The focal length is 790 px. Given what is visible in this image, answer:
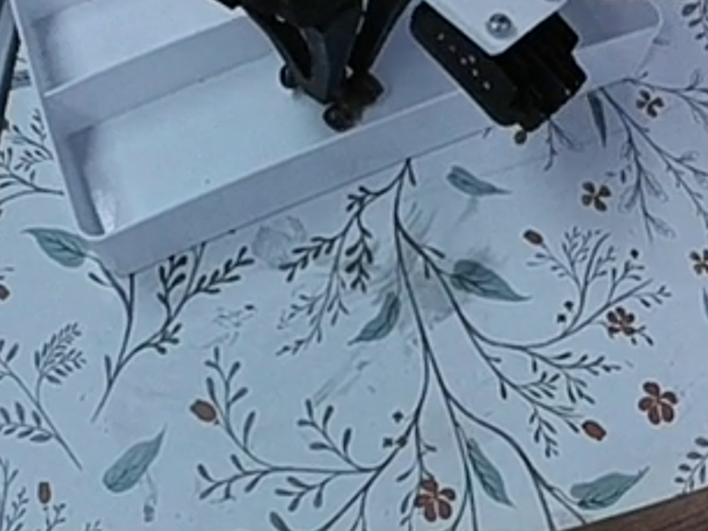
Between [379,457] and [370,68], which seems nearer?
[379,457]

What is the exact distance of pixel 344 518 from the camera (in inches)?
10.75

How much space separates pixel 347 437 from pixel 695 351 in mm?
144

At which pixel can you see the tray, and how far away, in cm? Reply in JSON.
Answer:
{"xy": [124, 35], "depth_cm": 36.4}

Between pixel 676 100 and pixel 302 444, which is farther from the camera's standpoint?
pixel 676 100

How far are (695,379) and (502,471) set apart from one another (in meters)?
0.089

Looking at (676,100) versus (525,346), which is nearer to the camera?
(525,346)

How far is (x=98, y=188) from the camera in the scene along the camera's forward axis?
32.9 cm

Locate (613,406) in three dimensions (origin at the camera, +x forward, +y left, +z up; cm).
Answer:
(29.0, -10.0, -5.4)

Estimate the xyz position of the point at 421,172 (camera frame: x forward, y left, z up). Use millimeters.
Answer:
(333, -28, 39)

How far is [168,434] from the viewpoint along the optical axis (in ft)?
0.938

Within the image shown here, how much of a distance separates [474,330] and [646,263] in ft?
0.265

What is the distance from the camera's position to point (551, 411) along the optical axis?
11.39 inches

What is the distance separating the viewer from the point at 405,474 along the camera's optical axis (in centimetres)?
28.0

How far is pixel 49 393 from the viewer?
0.960ft

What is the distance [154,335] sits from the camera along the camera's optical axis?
30.3 cm

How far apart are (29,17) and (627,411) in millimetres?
329

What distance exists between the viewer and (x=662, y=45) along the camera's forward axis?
0.366m
